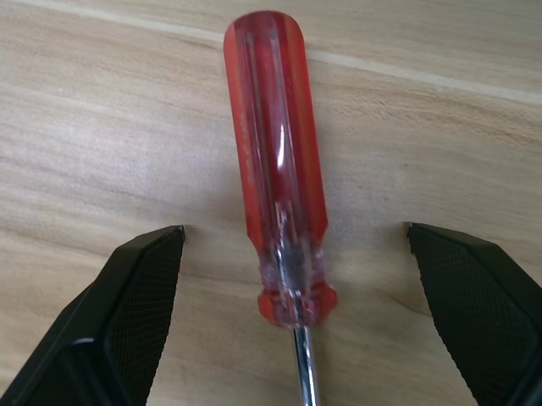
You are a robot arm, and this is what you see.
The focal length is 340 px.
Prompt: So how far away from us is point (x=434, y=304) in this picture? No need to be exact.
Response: 9 cm.

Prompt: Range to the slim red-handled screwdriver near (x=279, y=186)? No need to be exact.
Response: 9 cm.

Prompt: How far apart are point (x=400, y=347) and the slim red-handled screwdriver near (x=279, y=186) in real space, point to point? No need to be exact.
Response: 6 cm.

